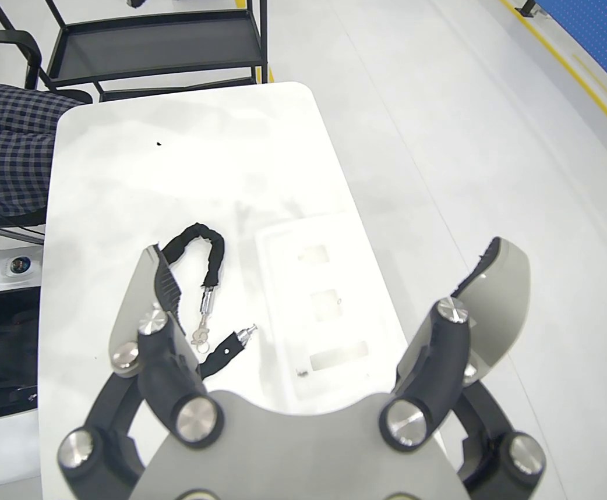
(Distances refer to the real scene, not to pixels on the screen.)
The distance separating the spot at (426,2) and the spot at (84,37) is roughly 2.46 metres.
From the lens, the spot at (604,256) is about 1.32 metres away.
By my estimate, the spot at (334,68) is 1.59 metres from the camera.
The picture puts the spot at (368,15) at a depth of 1.84 metres.
